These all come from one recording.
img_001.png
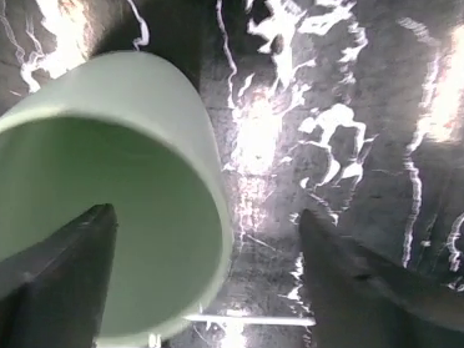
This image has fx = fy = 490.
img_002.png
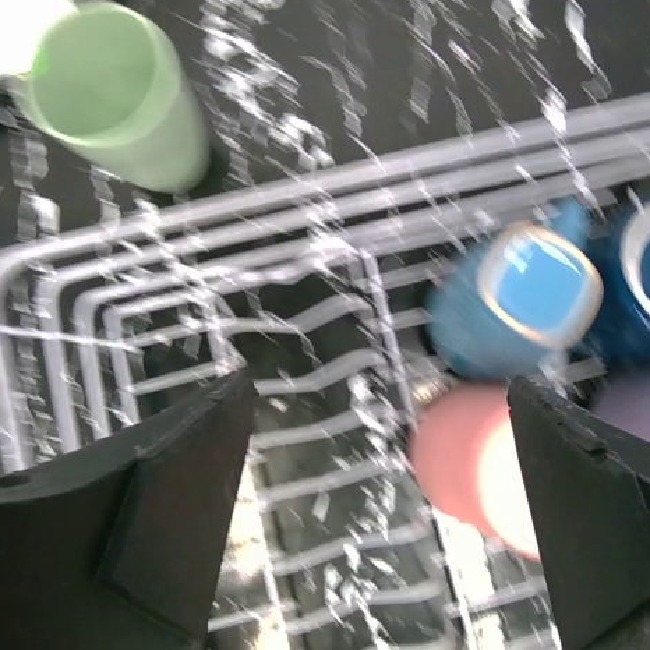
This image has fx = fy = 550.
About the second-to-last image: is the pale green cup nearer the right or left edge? Left.
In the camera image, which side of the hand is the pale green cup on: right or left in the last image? Left.
